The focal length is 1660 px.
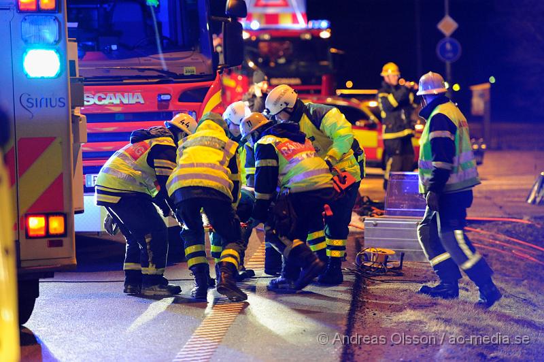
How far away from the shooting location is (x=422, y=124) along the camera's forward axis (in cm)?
3203

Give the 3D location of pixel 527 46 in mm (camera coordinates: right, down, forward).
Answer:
(10440, -5491, 67937)

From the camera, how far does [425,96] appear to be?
14539 mm

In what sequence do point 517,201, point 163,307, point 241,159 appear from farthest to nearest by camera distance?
point 517,201 > point 241,159 > point 163,307

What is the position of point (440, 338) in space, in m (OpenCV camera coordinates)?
(1.18, 1.11, 11.68)

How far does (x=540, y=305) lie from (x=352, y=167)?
269cm

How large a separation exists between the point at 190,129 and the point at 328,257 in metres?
1.88

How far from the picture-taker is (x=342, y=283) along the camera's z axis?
50.2ft

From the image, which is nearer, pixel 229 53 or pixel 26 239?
pixel 26 239

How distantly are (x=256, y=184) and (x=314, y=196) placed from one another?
57 centimetres

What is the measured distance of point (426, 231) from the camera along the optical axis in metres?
14.5

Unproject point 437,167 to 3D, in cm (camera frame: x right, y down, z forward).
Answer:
(137, -11, 1375)

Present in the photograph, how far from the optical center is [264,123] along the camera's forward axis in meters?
14.4

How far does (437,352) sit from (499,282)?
4.63 metres

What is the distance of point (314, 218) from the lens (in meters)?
14.6

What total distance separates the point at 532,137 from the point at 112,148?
41.2m

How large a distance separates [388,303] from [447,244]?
0.71 m

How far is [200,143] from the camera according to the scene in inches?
539

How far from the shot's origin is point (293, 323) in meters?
12.5

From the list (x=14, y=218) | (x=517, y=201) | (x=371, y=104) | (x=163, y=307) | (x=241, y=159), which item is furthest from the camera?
(x=371, y=104)

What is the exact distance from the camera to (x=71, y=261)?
10961 millimetres

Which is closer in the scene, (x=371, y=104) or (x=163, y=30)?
(x=163, y=30)

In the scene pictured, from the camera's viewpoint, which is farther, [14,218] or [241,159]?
[241,159]
